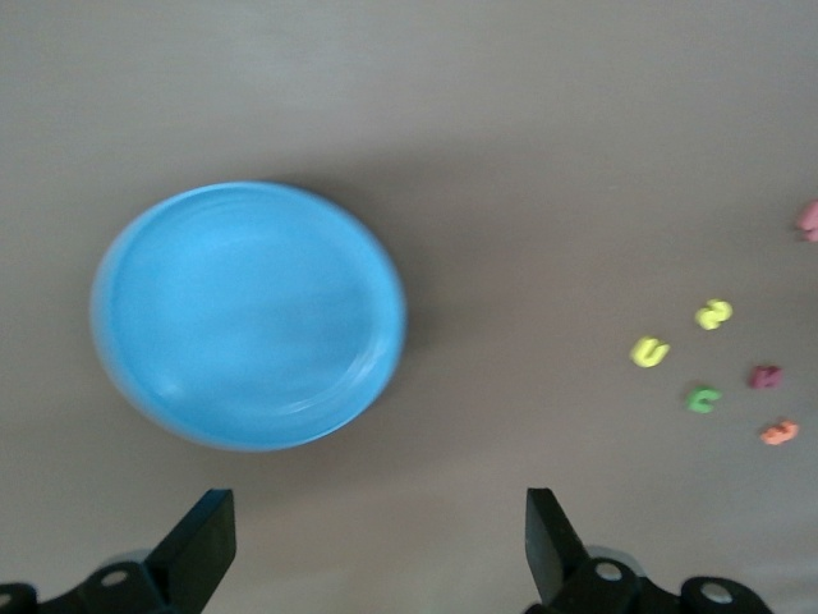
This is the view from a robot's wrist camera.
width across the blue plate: 8.6 in
